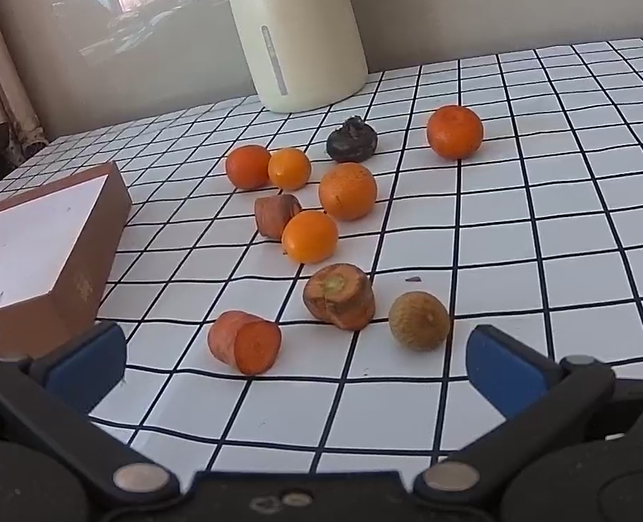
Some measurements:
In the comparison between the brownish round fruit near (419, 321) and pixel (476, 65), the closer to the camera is the brownish round fruit near (419, 321).
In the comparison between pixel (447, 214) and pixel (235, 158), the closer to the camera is pixel (447, 214).
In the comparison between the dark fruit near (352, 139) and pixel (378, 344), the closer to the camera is pixel (378, 344).
